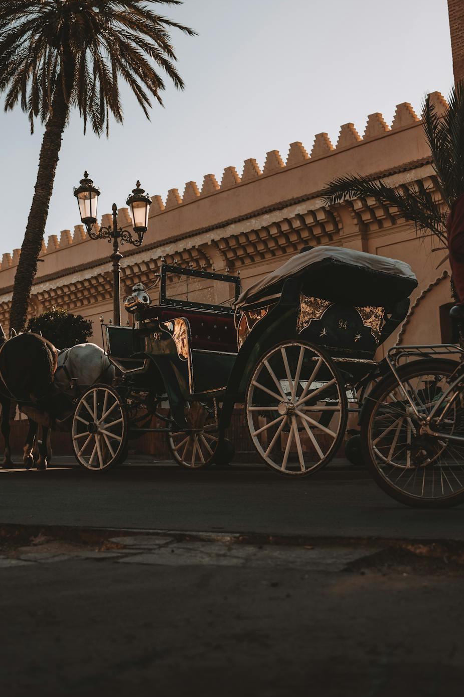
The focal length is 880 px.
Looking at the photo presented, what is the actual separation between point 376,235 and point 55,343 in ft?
28.2

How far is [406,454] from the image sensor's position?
171 inches

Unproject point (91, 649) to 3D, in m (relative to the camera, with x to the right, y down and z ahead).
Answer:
(-0.28, 0.60, 1.78)

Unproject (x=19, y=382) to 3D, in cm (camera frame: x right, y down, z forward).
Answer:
(-249, 40, 1027)

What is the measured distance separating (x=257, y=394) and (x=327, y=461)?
103 centimetres

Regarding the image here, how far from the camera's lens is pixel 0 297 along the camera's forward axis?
34.7 meters

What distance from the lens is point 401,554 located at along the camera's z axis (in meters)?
2.93

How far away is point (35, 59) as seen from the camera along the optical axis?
20354 millimetres

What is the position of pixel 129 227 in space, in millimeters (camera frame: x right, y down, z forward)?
(-3327, -3941, 28573)

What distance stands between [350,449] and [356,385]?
223 centimetres

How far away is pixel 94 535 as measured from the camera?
138 inches

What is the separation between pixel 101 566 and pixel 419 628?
1.20 meters

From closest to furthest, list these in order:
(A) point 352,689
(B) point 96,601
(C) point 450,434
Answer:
(A) point 352,689 → (B) point 96,601 → (C) point 450,434

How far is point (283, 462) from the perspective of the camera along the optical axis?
627 cm

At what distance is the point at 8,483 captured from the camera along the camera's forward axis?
7356 mm

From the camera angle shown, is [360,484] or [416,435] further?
[360,484]

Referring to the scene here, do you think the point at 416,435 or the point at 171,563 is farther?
the point at 416,435

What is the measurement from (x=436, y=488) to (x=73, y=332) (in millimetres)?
17934

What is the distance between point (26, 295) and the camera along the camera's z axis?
65.8 feet

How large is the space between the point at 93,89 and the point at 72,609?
20038 mm

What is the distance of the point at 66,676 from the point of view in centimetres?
158

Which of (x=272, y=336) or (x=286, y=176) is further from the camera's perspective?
(x=286, y=176)

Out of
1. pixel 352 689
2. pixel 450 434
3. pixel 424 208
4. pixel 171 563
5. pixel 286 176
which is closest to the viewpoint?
pixel 352 689
